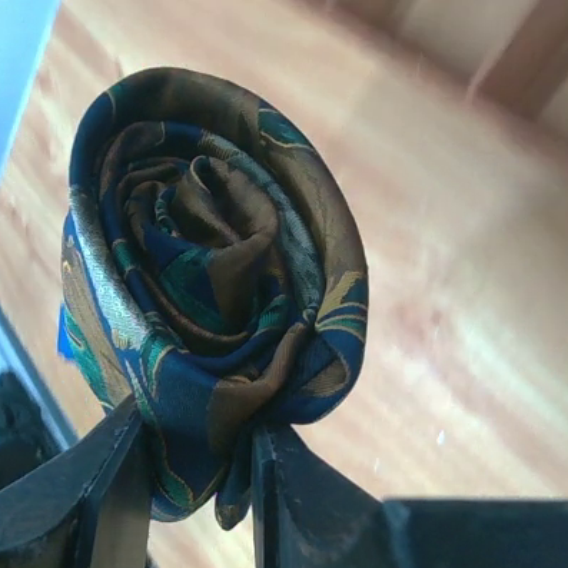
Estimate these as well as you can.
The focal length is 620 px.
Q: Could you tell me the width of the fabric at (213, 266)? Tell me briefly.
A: Something like 66 mm.
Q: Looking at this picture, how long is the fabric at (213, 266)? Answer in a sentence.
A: It comes to about 97 mm.
